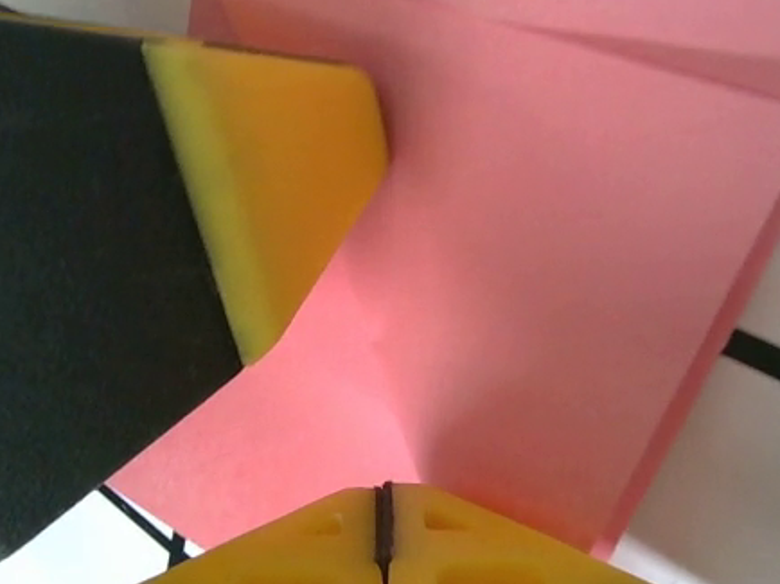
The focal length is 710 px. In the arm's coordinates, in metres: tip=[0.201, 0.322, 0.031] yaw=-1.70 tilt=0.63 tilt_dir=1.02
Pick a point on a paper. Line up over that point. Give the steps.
Paper: at (514, 257)
Going straight down, the gripper lands at: (459, 460)
Gap right in the image ≈ 0.009 m
Gap up in the image ≈ 0.033 m
Image right, in the arm's axes = (cos(yaw), sin(yaw)) = (cos(-1.70), sin(-1.70)) = (-0.129, -0.992)
Image up, in the arm's axes = (-sin(yaw), cos(yaw)) = (0.992, -0.129)
Move = gap right * image right + gap up * image up = 0.009 * (-0.129, -0.992) + 0.033 * (0.992, -0.129) = (0.032, -0.013) m
Goal = tip + move = (0.201, 0.322) + (0.032, -0.013) = (0.233, 0.309) m
Length of the move = sqrt(0.032^2 + (-0.013)^2) = 0.035 m
Lined up before the move (within 0.02 m)? 0.035 >= 0.02, so no
